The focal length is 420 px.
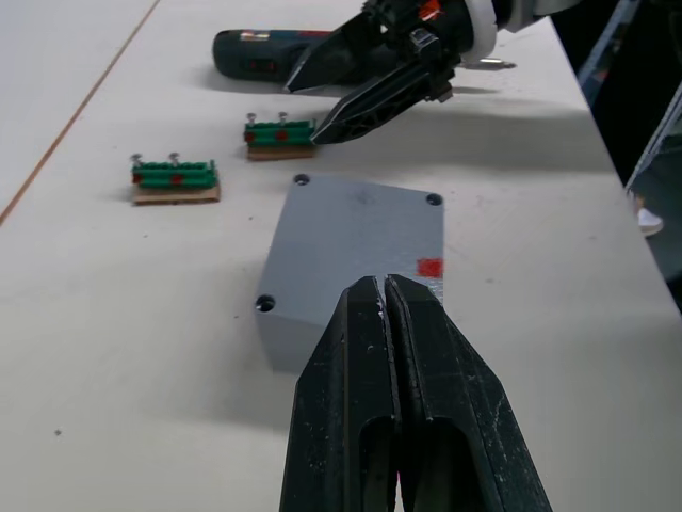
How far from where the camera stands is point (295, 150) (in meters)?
0.279

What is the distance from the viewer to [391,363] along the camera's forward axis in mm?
67

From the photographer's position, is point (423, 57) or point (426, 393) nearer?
point (426, 393)

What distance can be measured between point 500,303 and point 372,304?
0.543ft

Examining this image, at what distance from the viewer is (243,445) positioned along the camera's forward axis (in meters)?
0.175

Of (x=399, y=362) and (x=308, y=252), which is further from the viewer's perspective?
(x=308, y=252)

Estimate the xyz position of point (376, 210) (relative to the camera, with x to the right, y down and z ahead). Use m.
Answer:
(0.015, -0.019, 0.185)

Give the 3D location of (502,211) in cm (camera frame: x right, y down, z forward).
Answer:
(10.1, -2.7, 26.2)

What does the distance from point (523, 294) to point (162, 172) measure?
0.218 meters

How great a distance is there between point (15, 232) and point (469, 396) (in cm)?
27.0

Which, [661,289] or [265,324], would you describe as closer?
[265,324]

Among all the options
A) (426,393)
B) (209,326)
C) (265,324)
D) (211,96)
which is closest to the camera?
(426,393)

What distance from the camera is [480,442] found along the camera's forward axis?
5.6 cm

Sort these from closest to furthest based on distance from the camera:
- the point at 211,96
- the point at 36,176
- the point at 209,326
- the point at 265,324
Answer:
1. the point at 265,324
2. the point at 209,326
3. the point at 36,176
4. the point at 211,96

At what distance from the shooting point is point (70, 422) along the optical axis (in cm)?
17.7

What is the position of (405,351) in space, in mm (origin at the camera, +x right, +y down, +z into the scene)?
(11, 16, 69)

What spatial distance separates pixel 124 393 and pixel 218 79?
0.245 metres

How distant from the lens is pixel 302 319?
153 mm

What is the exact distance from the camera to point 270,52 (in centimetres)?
30.0

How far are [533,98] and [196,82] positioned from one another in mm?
271

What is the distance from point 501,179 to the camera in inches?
10.96

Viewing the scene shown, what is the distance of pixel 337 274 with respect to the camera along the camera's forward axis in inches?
6.49

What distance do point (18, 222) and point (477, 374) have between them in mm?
273
